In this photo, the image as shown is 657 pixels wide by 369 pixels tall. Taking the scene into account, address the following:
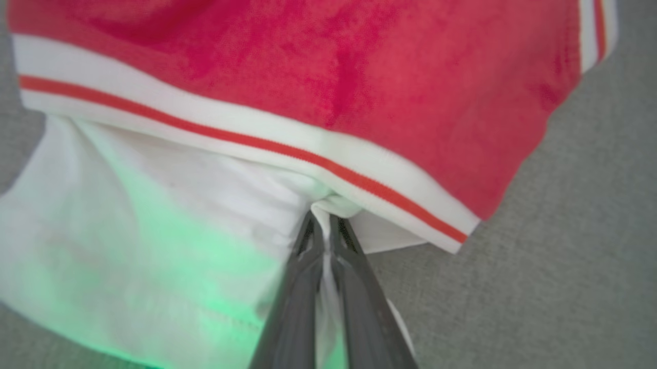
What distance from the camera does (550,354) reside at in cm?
8.9

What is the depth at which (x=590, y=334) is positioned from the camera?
9.1cm
